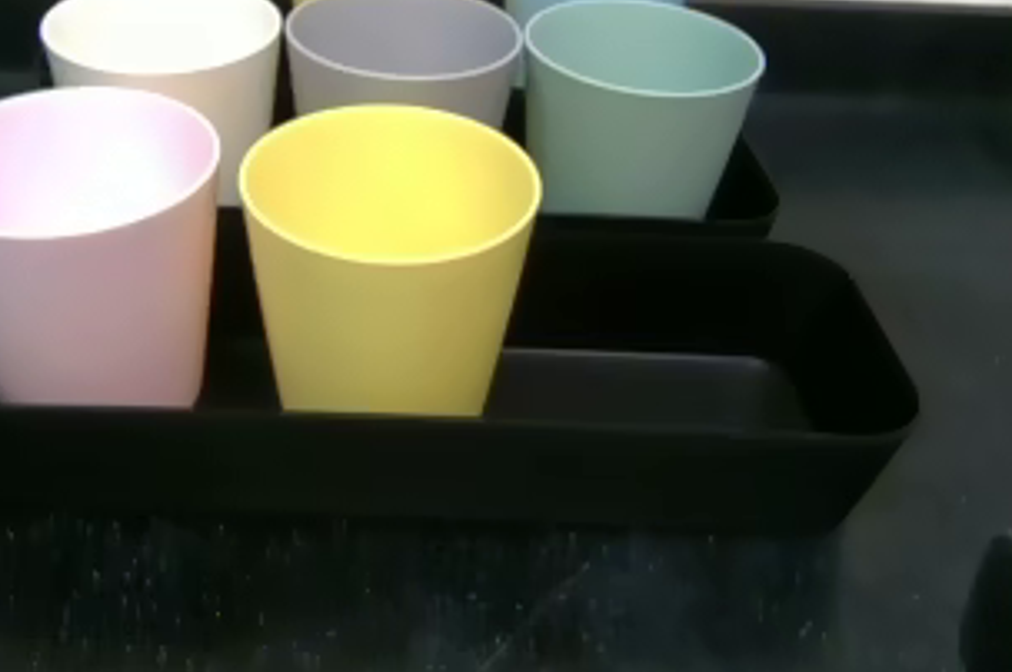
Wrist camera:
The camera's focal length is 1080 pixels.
Input: Pushing the pink cup at 64,174 away from the yellow cup at 391,191: right or left, camera view?
A) left B) right
Output: A
Input: Which way could the pink cup at 64,174 slide in the image and risk hitting the yellow cup at 391,191, right or left?
A) left B) right
Output: B
